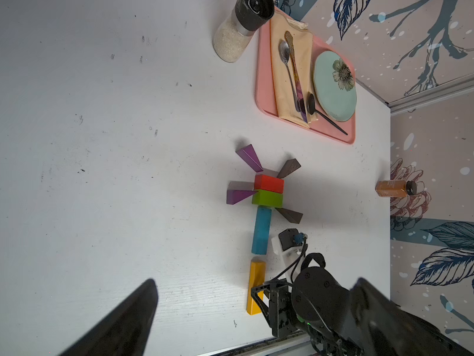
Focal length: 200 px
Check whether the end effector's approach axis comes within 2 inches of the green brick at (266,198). No
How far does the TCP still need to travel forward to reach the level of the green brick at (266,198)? About 28.9 centimetres
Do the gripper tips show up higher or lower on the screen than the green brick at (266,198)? Lower
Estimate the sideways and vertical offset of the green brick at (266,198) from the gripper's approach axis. Right by 2.5 centimetres / down by 14.3 centimetres
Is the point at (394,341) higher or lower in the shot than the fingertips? Lower
